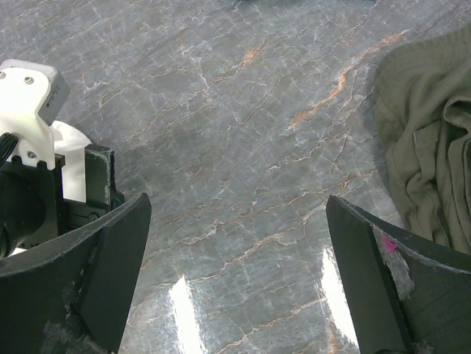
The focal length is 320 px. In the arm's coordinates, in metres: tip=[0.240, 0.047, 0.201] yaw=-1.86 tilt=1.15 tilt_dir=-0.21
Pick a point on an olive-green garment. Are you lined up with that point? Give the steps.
Olive-green garment: at (438, 86)
Where the gripper would land if lowered vertically: (270, 230)
Gap right in the image ≈ 0.155 m
Gap up in the image ≈ 0.115 m
Image right, in the arm's axes = (cos(yaw), sin(yaw)) = (cos(-1.86), sin(-1.86)) = (-0.285, -0.958)
Image up, in the arm's axes = (-sin(yaw), cos(yaw)) = (0.958, -0.285)
Move = gap right × image right + gap up × image up = 0.155 × (-0.285, -0.958) + 0.115 × (0.958, -0.285) = (0.066, -0.181) m
New position = tip + move = (0.240, 0.047) + (0.066, -0.181) = (0.306, -0.134) m
Length of the move = √(0.066² + (-0.181)²) = 0.193 m
Lined up (within 0.02 m)? 0.193 ≥ 0.02, so no
